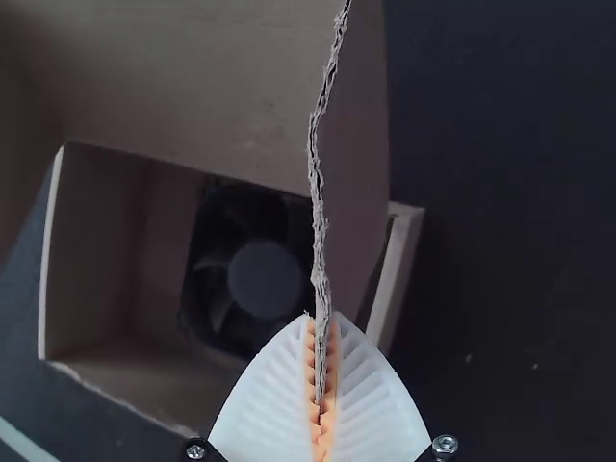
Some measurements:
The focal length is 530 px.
Which is at a greater distance from the camera, the surface at 146,276 or the surface at 446,167? Answer in JSON. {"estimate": "surface at 146,276"}
please estimate depth for the surface at 124,182
[meters] Answer in JSON. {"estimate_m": 0.300}
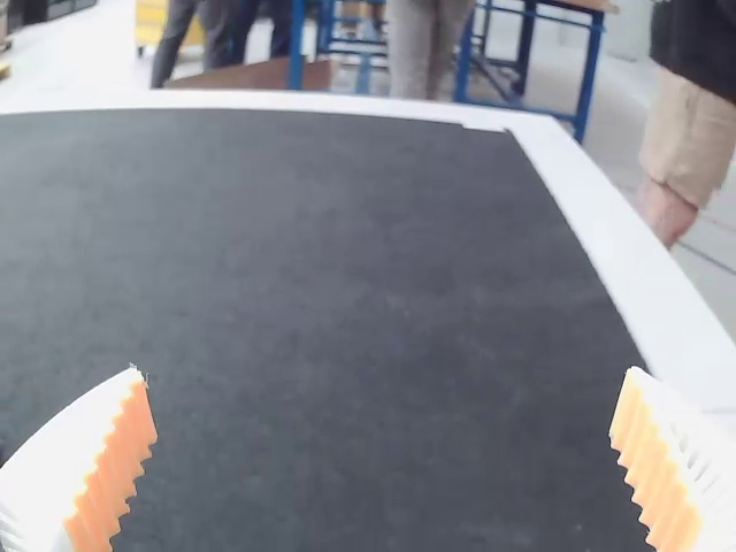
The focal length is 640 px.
Which is at a greater distance from the camera, the surface at 634,44 or the surface at 324,435? Answer in JSON. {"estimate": "surface at 634,44"}
please estimate depth for the surface at 508,286
[meters] Answer in JSON. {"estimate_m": 0.535}
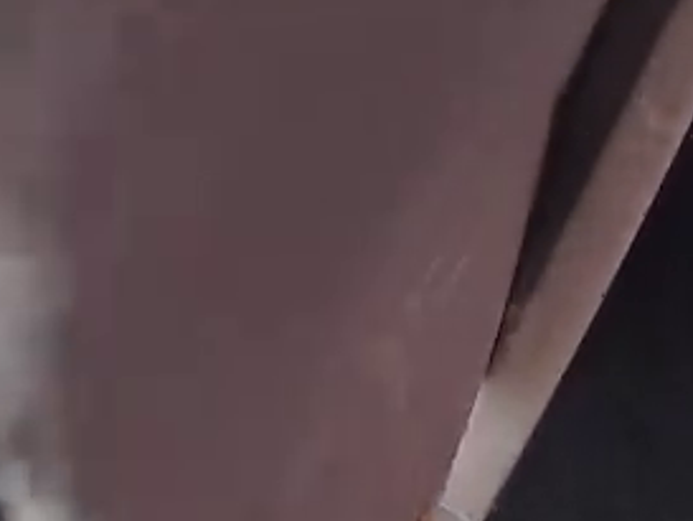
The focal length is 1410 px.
Which is at a greater distance from the camera, the surface at 653,473 or the surface at 671,100? Answer in JSON. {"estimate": "surface at 653,473"}
please estimate depth for the surface at 539,369
[meters] Answer in JSON. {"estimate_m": 0.124}
